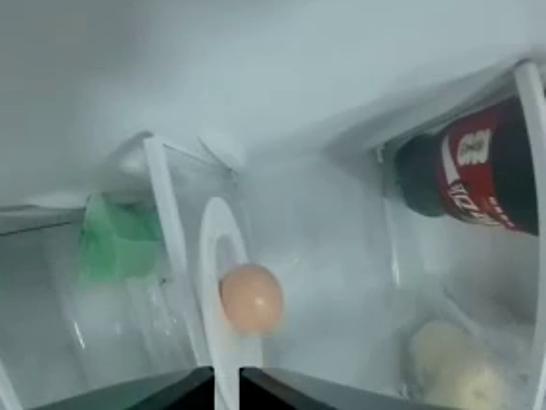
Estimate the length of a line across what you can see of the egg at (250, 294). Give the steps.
Real span: about 3.7 cm
Edges: (250, 265), (250, 332)
Span in pixels = 332 - 265 = 67 px
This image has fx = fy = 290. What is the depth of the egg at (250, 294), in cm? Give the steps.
Depth = focal length * real span / span in pixels = 290 * 3.7 / 67 = 16.0 cm
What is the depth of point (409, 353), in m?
0.398
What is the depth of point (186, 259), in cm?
14.1
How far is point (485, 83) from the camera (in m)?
0.127
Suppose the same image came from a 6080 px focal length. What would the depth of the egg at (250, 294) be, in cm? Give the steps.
Depth = focal length * real span / span in pixels = 6080 * 3.7 / 67 = 335.8 cm
